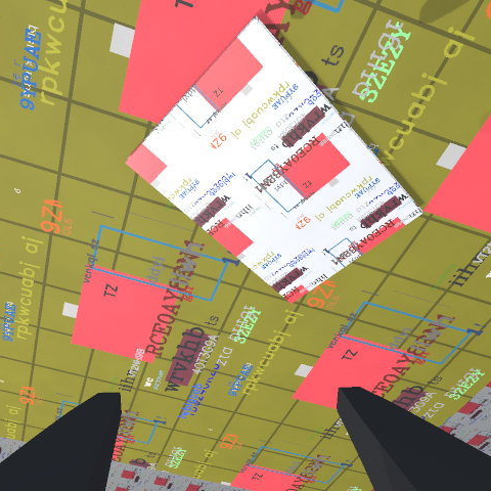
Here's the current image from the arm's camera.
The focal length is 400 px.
Prompt: How far off is the book from the hand's fingertips? Use cm. Answer in a sentence.
Response: Right now, the book is 18.8 centimeters from the gripper tips.

Prompt: How far should the hand move laterally to line up with the spot at column 417, row 133? Use cm. Answer in a sentence.
Response: The TCP must translate sideways to align with the spot at column 417, row 133, by 13.8 centimeters to the right.

Prompt: How far must the end effector travel sideways and vertically to aim directly at the spot at column 13, row 206? Use cm. Answer in a sentence.
Response: To center the spot at column 13, row 206 on the tool axis, the gripper moves 14.4 centimeters to the left and 2.3 centimeters up.

